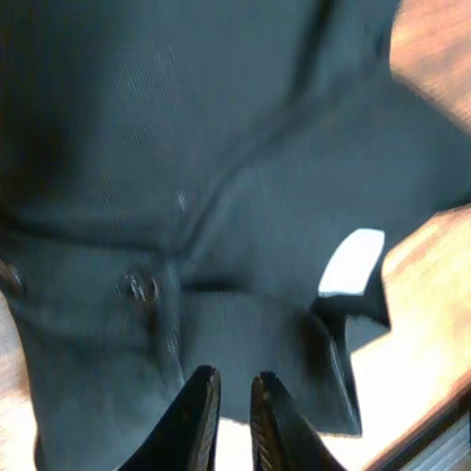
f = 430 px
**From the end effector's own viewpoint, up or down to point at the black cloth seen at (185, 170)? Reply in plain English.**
The gripper, to aim squarely at the black cloth seen at (185, 170), must move in the image up.

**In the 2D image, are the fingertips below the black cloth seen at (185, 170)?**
Yes.

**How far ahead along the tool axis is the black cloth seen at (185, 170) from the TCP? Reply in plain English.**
The axial distance from the jaws to the black cloth seen at (185, 170) is 11.2 cm.

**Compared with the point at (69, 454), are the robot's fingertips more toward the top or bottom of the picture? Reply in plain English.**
The robot's fingertips are closer to the top edge than the point at (69, 454).

